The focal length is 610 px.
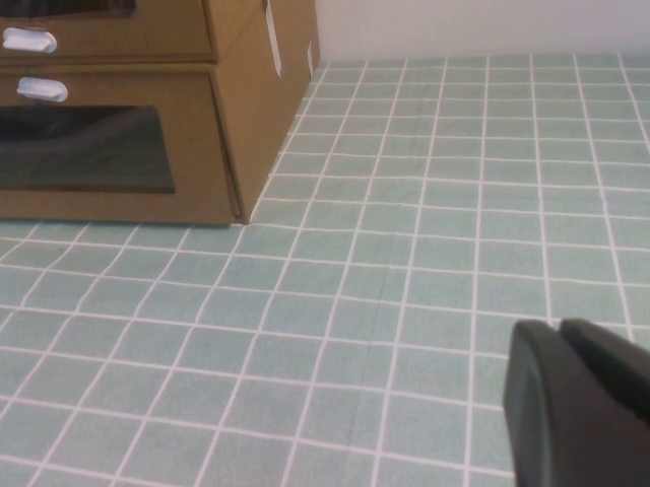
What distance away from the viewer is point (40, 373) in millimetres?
428

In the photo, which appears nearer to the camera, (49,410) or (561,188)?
(49,410)

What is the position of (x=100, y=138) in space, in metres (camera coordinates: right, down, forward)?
(-0.176, -0.091, 0.502)

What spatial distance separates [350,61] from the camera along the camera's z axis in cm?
80.6

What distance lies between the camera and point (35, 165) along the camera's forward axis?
533 millimetres

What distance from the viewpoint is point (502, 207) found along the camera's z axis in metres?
0.52

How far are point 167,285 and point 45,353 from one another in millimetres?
99

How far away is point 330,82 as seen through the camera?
29.92 inches

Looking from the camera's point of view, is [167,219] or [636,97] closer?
[167,219]

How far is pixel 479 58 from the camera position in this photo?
766 mm

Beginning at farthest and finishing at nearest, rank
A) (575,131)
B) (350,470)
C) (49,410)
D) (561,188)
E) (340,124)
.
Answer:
1. (340,124)
2. (575,131)
3. (561,188)
4. (49,410)
5. (350,470)

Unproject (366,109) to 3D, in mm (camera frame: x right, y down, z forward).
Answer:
(56, -160, 694)

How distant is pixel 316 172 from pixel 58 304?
26.1 cm

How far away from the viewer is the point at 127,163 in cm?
51.2

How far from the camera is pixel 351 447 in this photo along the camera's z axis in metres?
0.35

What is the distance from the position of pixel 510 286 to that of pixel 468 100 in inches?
12.00

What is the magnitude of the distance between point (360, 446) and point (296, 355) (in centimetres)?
8.3

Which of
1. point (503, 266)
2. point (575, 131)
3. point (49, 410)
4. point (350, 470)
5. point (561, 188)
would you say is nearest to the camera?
point (350, 470)

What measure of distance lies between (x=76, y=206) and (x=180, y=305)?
0.530 feet

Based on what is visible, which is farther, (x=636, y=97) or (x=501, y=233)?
(x=636, y=97)

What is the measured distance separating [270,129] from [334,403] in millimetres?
309

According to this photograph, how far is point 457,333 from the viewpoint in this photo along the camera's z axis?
0.41 metres

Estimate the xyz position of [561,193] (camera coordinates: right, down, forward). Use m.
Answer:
(0.208, -0.049, 0.527)
